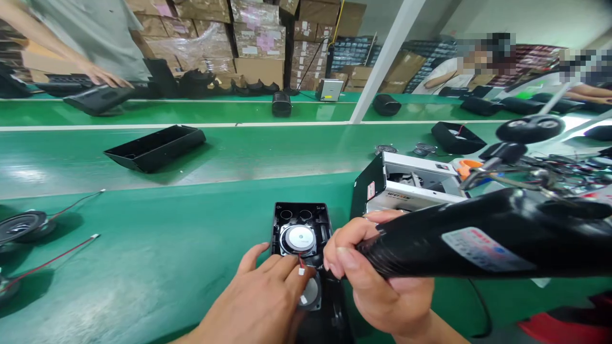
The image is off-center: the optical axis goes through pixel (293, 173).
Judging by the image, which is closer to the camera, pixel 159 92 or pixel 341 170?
pixel 341 170

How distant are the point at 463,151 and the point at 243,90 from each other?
1.263 metres

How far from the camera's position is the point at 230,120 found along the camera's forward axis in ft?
3.449

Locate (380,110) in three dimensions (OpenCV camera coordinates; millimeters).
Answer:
(491, -468, 847)

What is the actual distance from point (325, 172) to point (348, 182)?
0.228 feet

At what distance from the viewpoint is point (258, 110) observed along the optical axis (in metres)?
1.058

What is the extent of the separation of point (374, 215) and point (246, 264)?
171 mm

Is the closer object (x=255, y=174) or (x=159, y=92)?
(x=255, y=174)

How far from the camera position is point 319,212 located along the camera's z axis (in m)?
0.296

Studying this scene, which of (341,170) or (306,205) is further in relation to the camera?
(341,170)

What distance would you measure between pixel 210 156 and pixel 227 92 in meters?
0.833

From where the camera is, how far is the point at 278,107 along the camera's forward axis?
724 mm

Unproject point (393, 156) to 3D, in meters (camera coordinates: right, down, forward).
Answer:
(0.190, -0.041, 0.284)

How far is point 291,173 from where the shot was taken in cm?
42.4

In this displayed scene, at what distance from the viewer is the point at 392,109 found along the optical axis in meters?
0.817

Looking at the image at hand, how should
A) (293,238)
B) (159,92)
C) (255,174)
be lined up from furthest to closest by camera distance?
(159,92)
(255,174)
(293,238)

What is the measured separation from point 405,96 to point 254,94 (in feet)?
4.735

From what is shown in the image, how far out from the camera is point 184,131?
18.79 inches

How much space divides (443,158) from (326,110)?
81.0 cm

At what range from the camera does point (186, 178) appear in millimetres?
396

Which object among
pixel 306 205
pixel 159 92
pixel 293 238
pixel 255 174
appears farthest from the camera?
pixel 159 92

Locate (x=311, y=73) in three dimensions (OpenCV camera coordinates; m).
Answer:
(0.331, -2.406, 2.753)

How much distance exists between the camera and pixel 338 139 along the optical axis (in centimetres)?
61.9
